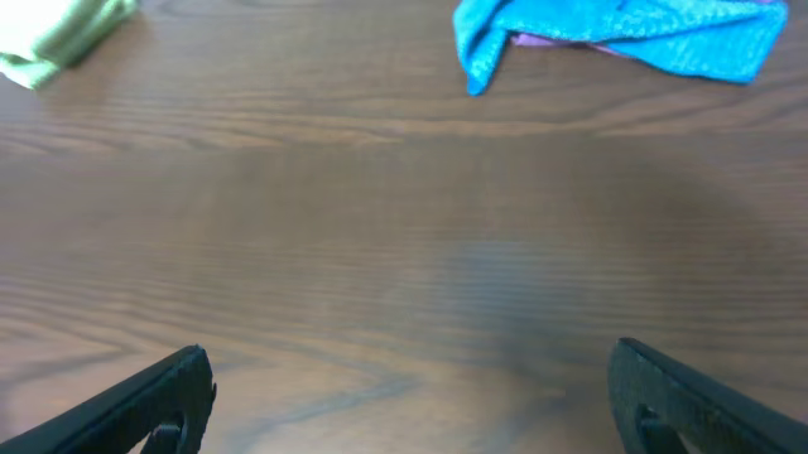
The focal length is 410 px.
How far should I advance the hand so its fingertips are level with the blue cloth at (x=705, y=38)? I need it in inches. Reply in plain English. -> Along the tool axis, the blue cloth at (x=705, y=38) sits beyond the tool tip by 10 inches.
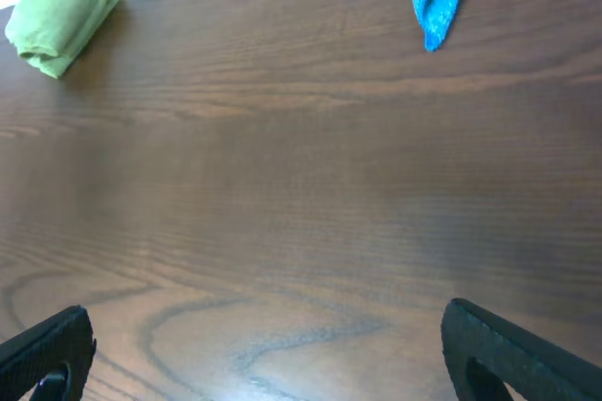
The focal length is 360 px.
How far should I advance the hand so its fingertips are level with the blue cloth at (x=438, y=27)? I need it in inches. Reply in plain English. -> Along the tool axis, the blue cloth at (x=438, y=27) sits beyond the tool tip by 10 inches.
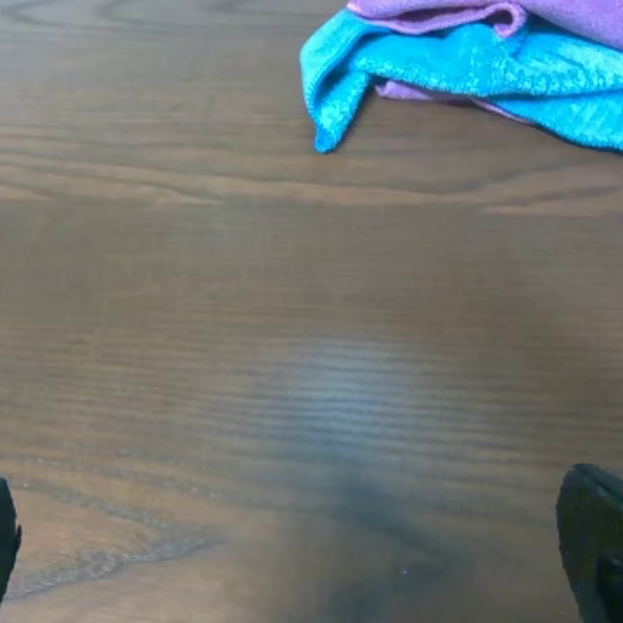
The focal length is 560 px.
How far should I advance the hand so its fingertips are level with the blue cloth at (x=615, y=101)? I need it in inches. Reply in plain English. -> Along the tool axis, the blue cloth at (x=615, y=101) sits beyond the tool tip by 11 inches.
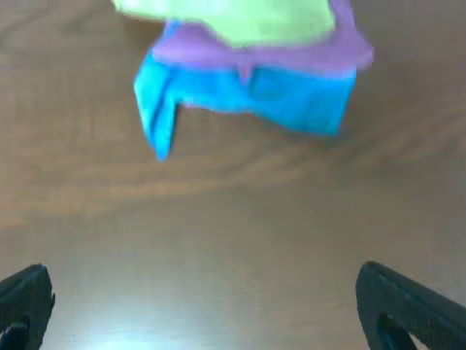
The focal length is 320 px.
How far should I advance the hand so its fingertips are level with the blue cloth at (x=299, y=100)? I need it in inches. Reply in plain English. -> Along the tool axis, the blue cloth at (x=299, y=100) sits beyond the tool tip by 11 inches.
